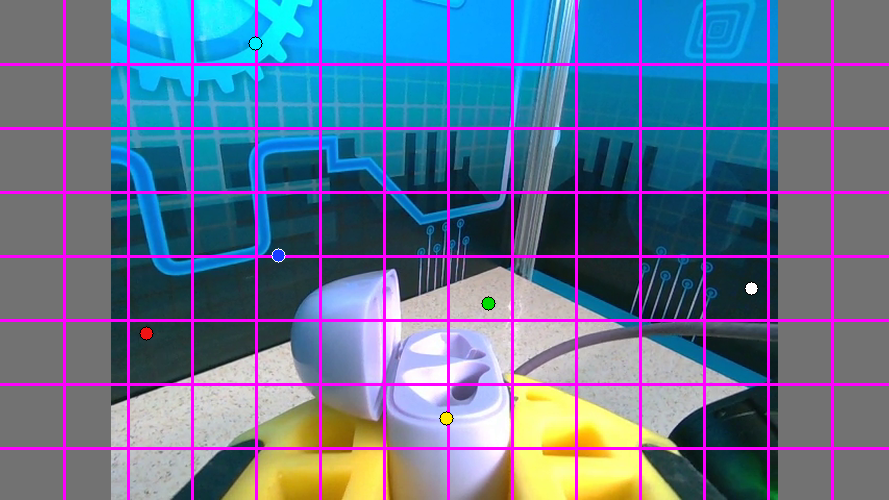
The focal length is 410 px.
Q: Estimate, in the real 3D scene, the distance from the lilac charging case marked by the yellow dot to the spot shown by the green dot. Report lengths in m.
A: 0.703 meters
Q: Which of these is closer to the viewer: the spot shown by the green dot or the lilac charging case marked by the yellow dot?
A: the lilac charging case marked by the yellow dot
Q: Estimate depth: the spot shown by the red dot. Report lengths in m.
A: 0.475 meters
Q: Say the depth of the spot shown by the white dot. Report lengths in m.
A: 0.609 meters
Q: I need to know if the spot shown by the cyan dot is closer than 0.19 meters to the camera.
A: nope
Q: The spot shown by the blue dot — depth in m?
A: 0.553 meters
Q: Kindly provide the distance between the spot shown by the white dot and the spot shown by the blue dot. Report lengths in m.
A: 0.697 meters
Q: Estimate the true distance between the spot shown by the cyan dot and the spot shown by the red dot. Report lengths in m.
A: 0.361 meters
